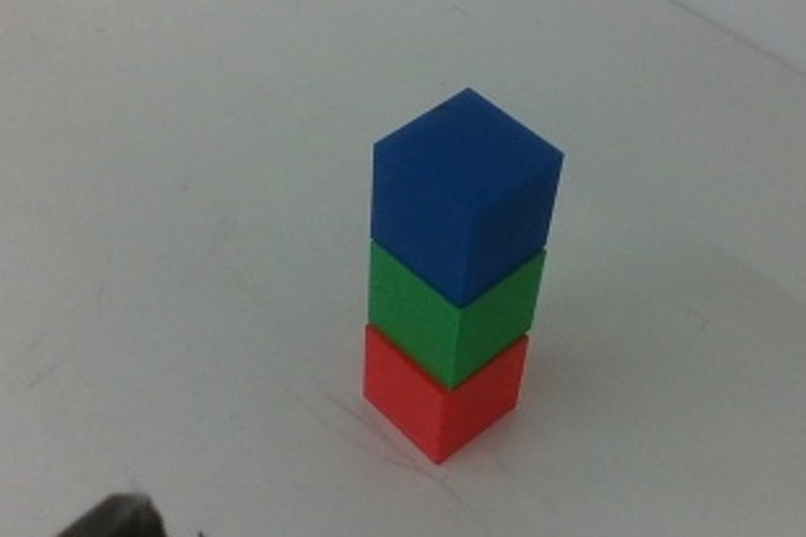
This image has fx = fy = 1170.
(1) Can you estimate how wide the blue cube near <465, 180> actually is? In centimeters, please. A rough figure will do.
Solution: 7 centimeters.
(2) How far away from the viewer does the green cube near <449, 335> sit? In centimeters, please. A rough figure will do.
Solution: 45 centimeters.
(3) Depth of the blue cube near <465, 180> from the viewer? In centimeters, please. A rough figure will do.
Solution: 41 centimeters.
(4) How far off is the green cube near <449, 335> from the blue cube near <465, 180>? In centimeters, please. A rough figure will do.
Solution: 7 centimeters.
